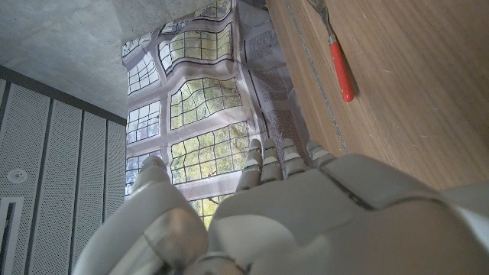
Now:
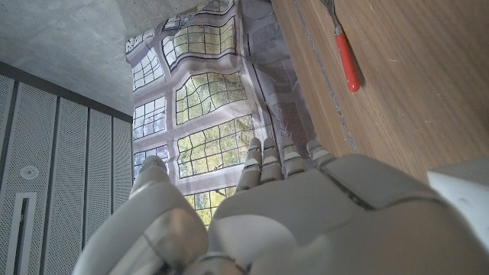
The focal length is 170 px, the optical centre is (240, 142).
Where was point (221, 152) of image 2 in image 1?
[215, 159]
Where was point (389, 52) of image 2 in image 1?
[383, 62]
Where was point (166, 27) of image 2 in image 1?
[164, 31]
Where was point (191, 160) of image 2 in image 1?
[184, 167]
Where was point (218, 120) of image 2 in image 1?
[212, 126]
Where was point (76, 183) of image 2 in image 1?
[67, 188]
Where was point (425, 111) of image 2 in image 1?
[421, 126]
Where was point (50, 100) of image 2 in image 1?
[43, 102]
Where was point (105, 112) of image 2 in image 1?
[100, 115]
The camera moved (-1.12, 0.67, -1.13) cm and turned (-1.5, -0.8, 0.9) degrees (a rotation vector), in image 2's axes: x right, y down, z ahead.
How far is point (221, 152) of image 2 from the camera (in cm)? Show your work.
Same point in image 1: (215, 159)
Lens distortion: small
Corrected for the turn = (215, 159) rotated by (1.5, 0.8, -0.9) degrees = (218, 155)
Parallax in x = 218 - 221 = -3 px, too small to triangulate
Estimated depth ≈ 64.1 cm
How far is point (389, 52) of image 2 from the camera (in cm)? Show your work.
Same point in image 1: (383, 62)
Lens distortion: small, but non-square pixels can throw off triangulation
Estimated depth ≈ 18.8 cm
